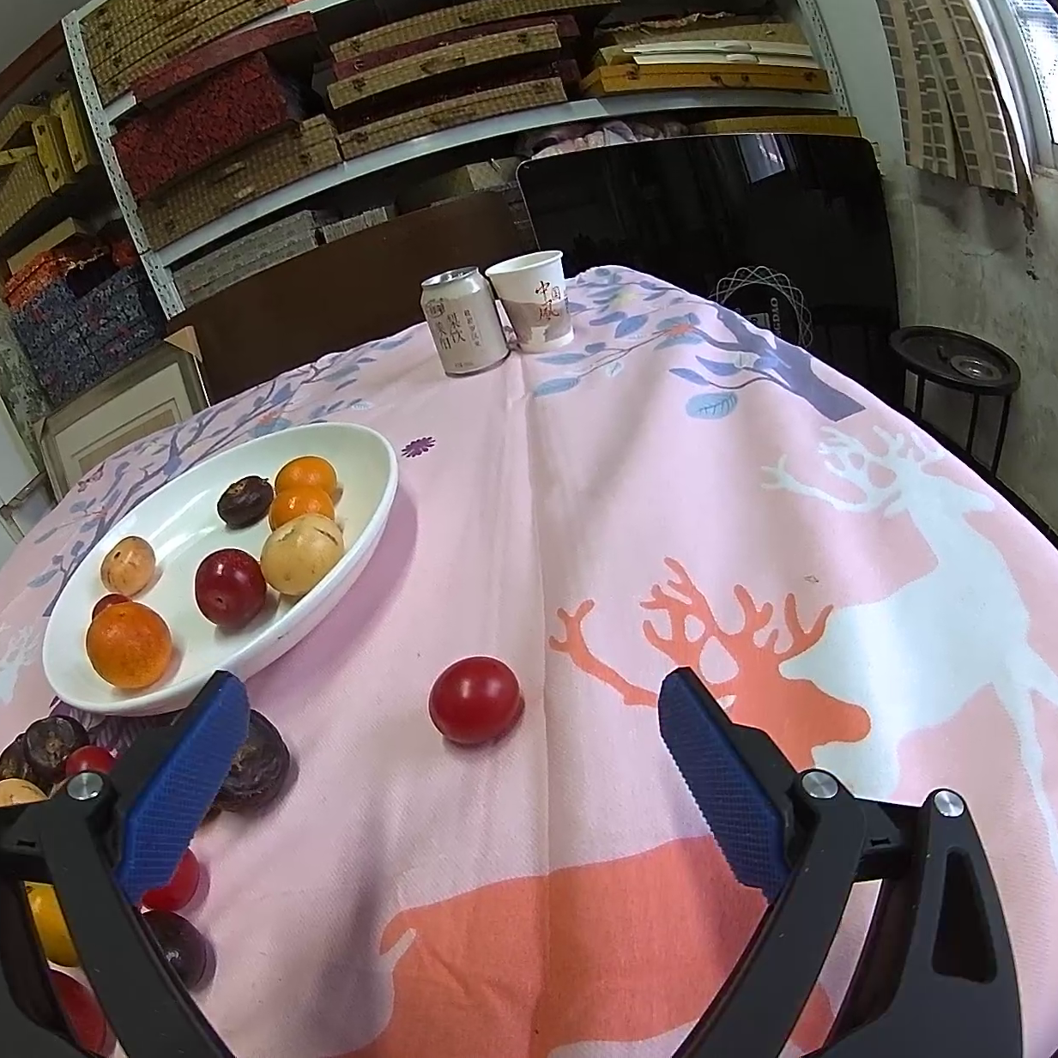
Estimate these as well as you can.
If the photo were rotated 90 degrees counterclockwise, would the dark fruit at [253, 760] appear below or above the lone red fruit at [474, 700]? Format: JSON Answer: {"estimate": "below"}
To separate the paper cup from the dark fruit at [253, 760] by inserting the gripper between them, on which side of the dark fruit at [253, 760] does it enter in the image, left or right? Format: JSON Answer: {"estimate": "right"}
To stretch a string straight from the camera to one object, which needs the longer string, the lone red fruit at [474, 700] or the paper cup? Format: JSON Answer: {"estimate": "the paper cup"}
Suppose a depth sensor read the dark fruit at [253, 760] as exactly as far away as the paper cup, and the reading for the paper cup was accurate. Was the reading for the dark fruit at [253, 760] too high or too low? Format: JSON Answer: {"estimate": "too high"}
